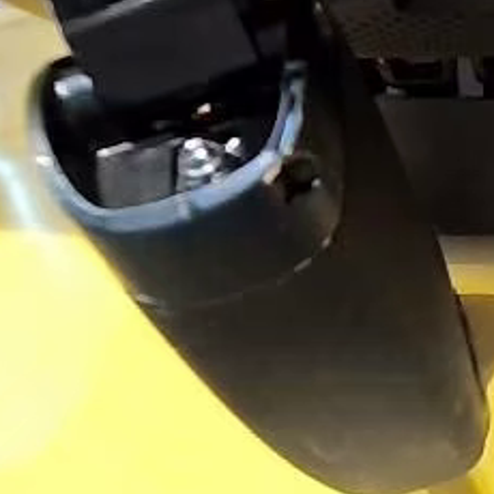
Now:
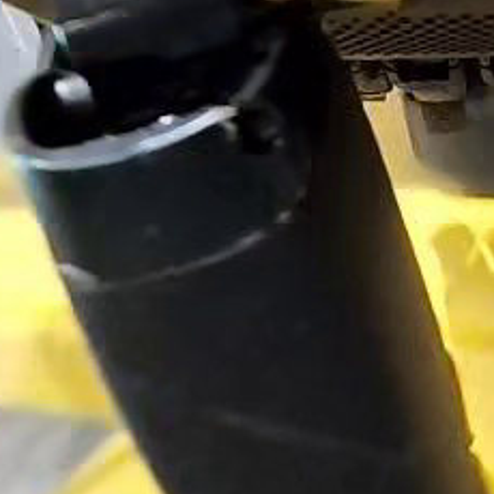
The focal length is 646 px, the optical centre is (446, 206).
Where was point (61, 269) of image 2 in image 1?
on the gripper
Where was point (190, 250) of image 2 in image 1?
on the gripper
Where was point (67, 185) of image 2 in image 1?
on the gripper
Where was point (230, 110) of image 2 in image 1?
moved
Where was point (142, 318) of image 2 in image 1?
on the gripper
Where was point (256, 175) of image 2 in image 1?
on the gripper
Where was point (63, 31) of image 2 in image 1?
on the gripper
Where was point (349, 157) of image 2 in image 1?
on the gripper
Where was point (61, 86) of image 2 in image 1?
on the gripper
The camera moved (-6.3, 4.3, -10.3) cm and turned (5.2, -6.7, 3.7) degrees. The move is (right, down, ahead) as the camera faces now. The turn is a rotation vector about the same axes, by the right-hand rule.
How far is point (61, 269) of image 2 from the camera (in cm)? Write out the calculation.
In image 1: it moves with the camera, so can't triangulate
Depth by eye ≈ 6.6 cm
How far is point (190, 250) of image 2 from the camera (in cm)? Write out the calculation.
In image 1: it moves with the camera, so can't triangulate
Depth by eye ≈ 6.4 cm
